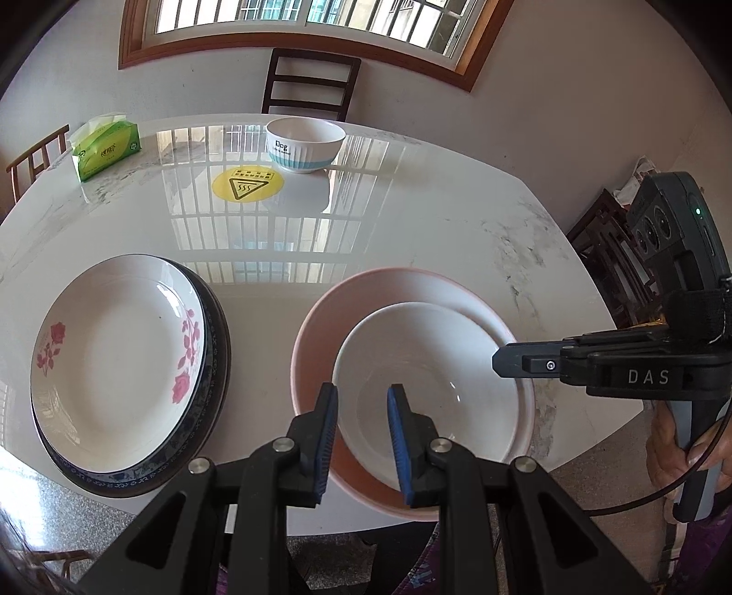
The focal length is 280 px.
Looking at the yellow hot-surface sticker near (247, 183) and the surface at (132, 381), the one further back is the yellow hot-surface sticker near (247, 183).
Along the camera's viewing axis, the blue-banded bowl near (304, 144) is 33 centimeters out.
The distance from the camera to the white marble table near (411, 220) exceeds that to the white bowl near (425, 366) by 18 centimeters.
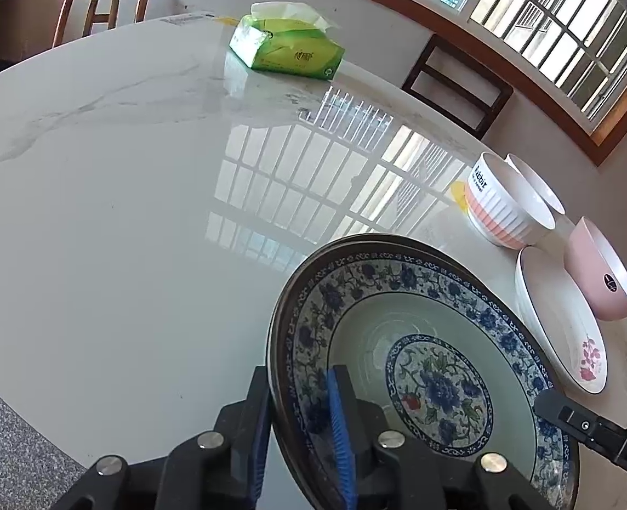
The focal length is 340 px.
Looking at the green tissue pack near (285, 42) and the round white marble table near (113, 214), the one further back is the green tissue pack.
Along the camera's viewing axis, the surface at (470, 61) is 100 centimeters out.
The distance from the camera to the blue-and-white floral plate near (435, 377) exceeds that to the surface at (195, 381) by 3 centimeters.
